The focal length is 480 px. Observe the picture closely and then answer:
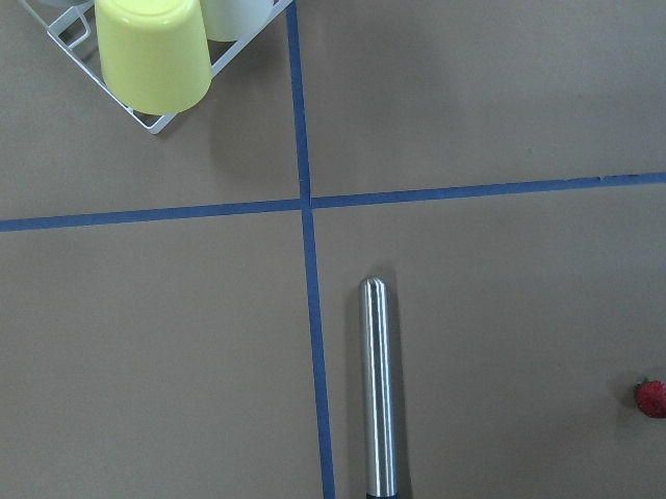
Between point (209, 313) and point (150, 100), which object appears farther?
point (209, 313)

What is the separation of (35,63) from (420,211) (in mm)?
370

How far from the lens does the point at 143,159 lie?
0.427 metres

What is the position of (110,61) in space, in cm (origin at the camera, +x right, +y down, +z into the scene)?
(-14.7, -12.6, 31.8)

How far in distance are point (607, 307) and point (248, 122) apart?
1.174ft

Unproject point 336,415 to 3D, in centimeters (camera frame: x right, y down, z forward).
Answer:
(0.3, 13.8, 40.9)

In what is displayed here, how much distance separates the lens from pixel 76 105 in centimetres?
43.1

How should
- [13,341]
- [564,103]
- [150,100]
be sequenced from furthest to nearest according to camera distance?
[564,103] → [13,341] → [150,100]

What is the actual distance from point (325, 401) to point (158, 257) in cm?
18.9

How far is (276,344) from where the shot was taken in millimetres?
414

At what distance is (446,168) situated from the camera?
43.5 centimetres

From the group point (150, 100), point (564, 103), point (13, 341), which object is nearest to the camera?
point (150, 100)

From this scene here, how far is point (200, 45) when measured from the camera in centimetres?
32.5

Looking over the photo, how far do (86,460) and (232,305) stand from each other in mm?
174

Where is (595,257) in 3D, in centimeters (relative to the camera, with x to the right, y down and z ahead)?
(23.3, 0.4, 43.0)

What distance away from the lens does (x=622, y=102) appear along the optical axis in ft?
1.462

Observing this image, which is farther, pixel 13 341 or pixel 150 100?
pixel 13 341

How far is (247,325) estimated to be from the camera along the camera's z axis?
1.362ft

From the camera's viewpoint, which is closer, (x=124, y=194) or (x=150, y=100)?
(x=150, y=100)

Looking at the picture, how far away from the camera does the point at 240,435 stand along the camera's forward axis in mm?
406

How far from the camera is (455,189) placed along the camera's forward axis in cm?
43.3

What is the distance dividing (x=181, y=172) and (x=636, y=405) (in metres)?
0.446

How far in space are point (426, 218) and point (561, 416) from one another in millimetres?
206
